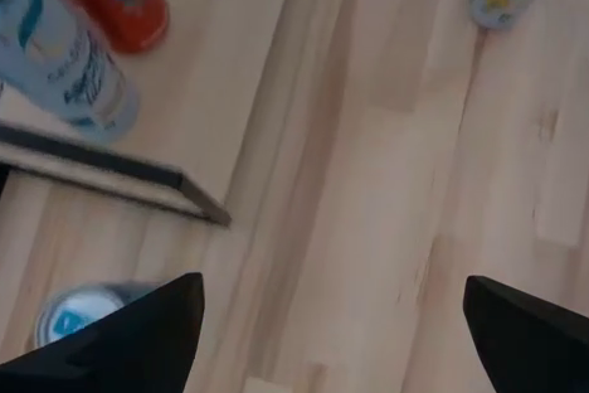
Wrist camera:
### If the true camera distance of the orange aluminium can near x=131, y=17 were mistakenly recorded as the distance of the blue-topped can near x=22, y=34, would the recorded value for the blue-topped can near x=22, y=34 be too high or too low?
Too high

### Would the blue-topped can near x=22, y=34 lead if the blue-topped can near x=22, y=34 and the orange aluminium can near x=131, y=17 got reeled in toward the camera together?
Yes

